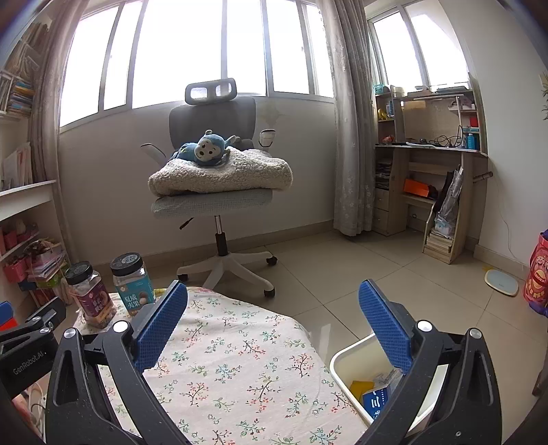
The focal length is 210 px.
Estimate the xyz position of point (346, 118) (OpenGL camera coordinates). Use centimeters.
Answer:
(48.8, 71.3, -125.3)

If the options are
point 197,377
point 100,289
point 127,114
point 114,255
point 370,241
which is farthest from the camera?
point 370,241

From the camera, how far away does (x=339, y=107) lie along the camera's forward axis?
128.1cm

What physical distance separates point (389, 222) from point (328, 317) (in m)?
1.060

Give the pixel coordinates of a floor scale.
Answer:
(501, 282)

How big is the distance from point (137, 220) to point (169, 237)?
24.9cm

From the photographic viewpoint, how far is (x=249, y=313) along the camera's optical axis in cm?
52.7

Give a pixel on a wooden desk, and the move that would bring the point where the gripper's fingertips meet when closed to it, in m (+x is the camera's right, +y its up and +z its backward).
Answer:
(431, 164), offset (1.214, 0.494, -1.121)

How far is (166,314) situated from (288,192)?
4.860 feet

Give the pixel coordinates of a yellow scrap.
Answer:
[359, 389]

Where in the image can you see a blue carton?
(376,402)

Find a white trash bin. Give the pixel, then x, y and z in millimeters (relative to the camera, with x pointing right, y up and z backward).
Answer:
(343,363), at (136, -276, -336)

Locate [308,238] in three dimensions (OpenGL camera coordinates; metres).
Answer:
(0.262, -0.111, -1.604)

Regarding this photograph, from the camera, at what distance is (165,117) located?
3.564ft

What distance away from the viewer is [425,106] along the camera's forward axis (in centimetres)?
120.1

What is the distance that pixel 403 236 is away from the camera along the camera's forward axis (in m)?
1.472

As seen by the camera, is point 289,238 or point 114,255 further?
point 289,238

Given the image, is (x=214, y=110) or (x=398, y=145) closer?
(x=214, y=110)

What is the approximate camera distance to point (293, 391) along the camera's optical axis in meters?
0.271

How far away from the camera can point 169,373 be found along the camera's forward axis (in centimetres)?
29.8

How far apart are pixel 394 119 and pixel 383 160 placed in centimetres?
42.4

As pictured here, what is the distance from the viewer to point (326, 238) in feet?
5.182
